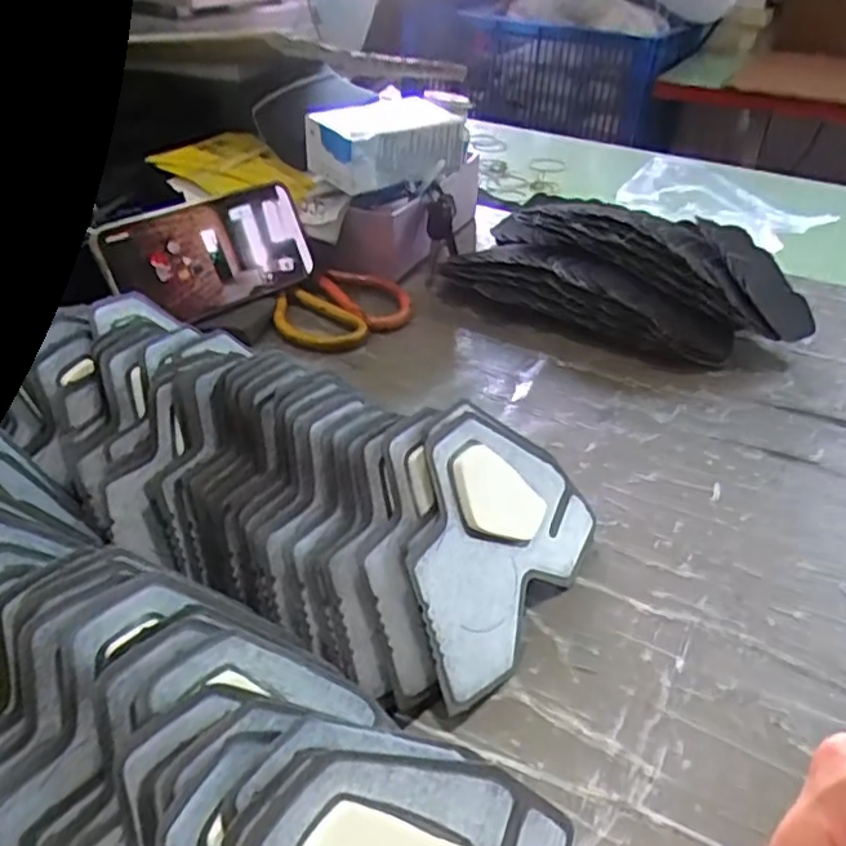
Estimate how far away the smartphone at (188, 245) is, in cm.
51.4
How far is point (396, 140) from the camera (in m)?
0.529
